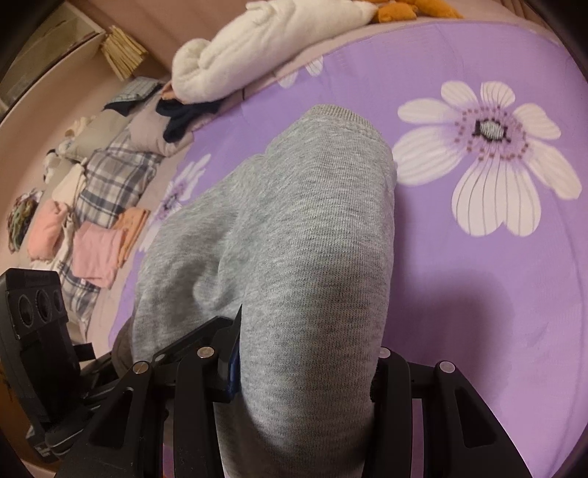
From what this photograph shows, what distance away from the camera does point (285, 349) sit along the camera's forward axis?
65 mm

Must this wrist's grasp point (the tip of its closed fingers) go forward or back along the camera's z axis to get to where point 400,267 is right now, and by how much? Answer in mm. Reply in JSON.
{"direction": "forward", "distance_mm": 22}

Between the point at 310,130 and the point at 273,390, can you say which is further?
the point at 310,130

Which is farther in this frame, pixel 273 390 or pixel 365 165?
pixel 365 165

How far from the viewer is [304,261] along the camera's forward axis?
7.3 centimetres

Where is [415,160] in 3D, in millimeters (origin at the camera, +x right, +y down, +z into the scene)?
(118, -89, 184)

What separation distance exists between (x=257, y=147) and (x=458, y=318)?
0.366 meters

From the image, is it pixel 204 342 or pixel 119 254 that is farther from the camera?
pixel 119 254

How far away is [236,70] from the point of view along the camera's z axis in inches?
14.39

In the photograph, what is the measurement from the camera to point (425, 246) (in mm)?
145

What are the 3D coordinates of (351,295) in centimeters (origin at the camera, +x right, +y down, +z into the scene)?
(1.8, 1.3, 6.7)

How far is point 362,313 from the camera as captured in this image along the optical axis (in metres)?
0.066

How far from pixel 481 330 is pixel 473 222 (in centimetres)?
8.0

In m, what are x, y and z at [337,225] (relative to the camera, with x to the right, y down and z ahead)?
(0.015, -0.009, 0.074)

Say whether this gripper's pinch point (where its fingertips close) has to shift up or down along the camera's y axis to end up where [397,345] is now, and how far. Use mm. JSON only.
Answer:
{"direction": "down", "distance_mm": 24}

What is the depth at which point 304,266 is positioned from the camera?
0.237ft

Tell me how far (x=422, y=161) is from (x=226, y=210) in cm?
18.2

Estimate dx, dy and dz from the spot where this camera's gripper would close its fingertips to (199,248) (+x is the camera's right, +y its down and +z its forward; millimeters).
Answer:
(-59, -39, 3)

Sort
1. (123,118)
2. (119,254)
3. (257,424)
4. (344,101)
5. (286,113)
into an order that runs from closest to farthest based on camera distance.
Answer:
(257,424), (344,101), (286,113), (119,254), (123,118)

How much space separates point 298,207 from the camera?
0.277 ft

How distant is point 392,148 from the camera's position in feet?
0.676

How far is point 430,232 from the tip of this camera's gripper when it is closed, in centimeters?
11.5

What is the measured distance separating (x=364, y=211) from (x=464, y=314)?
4.22 inches

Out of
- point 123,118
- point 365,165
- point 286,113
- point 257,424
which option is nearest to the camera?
point 257,424

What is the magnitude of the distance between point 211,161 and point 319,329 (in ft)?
1.517

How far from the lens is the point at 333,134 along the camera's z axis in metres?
0.102

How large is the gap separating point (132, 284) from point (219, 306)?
407 mm
